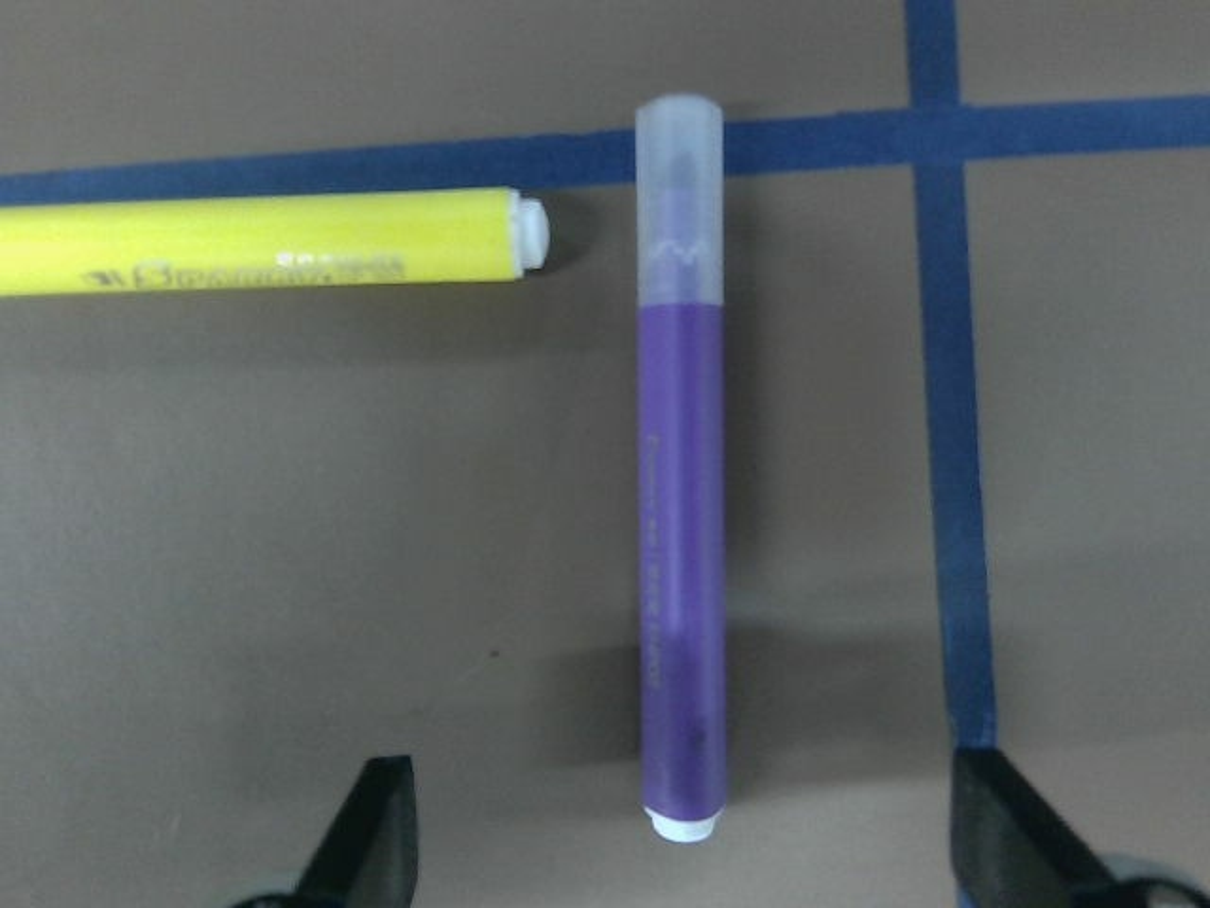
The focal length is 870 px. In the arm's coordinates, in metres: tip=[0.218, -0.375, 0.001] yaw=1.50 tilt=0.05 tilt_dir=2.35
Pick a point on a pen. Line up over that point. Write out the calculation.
Pen: pixel (681, 549)
Where the gripper would land: (677, 771)
Error right in the image ≈ 0.001 m
Error up in the image ≈ 0.041 m
Image right, in the arm's axes = (cos(yaw), sin(yaw)) = (cos(1.50), sin(1.50)) = (0.071, 0.997)
Image up, in the arm's axes = (-sin(yaw), cos(yaw)) = (-0.997, 0.071)
Move = error right * image right + error up * image up = 0.001 * (0.071, 0.997) + 0.041 * (-0.997, 0.071) = (-0.041, 0.004) m
Target = tip + move = (0.218, -0.375) + (-0.041, 0.004) = (0.177, -0.371) m
Distance to move = sqrt((-0.041)^2 + 0.004^2) = 0.041 m
Lined up before the move (within 0.02 m)? 0.041 >= 0.02, so no
